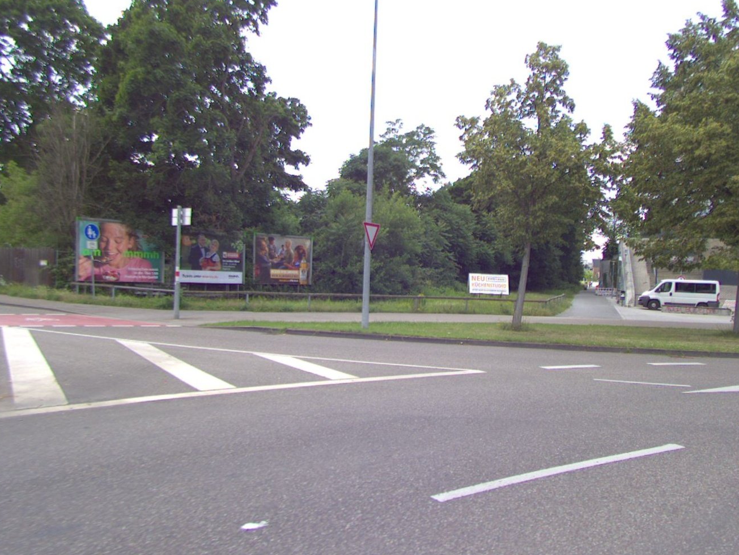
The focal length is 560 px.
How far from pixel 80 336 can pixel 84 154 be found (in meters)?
15.8

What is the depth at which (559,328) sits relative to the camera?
1959cm

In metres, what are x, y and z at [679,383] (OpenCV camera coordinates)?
(5.05, 1.65, 8.98)

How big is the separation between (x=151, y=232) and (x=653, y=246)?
20.7 m

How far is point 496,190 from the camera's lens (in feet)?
52.6

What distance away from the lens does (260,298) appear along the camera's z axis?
82.1 feet

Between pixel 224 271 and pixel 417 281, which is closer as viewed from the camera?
pixel 224 271

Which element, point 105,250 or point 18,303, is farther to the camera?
point 105,250

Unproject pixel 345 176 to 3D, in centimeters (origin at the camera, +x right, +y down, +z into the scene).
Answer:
(-193, -785, 4597)

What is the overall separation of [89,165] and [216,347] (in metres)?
17.1

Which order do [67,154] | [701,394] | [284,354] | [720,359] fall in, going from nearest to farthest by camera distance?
[701,394] < [284,354] < [720,359] < [67,154]

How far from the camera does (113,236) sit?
2542 cm

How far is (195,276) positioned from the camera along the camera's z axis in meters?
28.0

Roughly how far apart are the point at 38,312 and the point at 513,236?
596 inches

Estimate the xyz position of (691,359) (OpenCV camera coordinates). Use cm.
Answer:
(732, 179, 1256)

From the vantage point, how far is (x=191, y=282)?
27.9 meters

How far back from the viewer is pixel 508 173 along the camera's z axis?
669 inches

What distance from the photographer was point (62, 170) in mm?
24439

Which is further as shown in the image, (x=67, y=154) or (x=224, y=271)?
(x=224, y=271)

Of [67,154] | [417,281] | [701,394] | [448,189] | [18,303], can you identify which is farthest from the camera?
[448,189]

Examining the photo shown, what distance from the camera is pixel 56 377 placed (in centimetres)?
783

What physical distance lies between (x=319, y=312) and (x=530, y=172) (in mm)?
10124

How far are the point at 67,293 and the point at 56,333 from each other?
11.1 meters
